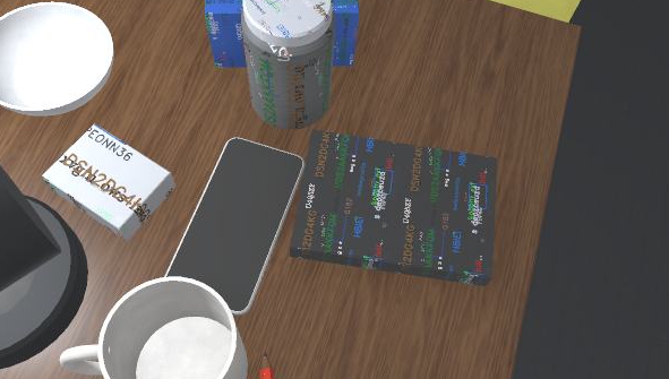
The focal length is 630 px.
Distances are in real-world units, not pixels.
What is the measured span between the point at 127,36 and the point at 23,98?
0.389 ft

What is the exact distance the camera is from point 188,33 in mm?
658

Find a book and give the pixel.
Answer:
(396, 208)

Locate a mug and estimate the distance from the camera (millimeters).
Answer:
(169,352), 505 millimeters

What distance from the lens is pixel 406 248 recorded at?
0.537 meters

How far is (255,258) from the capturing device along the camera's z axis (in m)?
0.541

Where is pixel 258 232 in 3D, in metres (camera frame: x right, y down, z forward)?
(-0.067, 0.038, 0.552)

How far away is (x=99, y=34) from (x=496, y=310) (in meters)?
0.455

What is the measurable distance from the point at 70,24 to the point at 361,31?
28.9 cm

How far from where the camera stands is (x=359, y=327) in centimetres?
52.6

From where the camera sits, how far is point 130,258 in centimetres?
54.4

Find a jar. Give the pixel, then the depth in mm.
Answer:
[289,46], 503 mm

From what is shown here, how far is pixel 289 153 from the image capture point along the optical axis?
1.936 feet

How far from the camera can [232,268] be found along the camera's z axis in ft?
1.757

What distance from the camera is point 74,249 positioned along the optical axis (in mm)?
512

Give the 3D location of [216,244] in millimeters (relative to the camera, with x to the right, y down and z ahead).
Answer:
(-102, 48, 545)

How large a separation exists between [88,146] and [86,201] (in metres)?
0.054
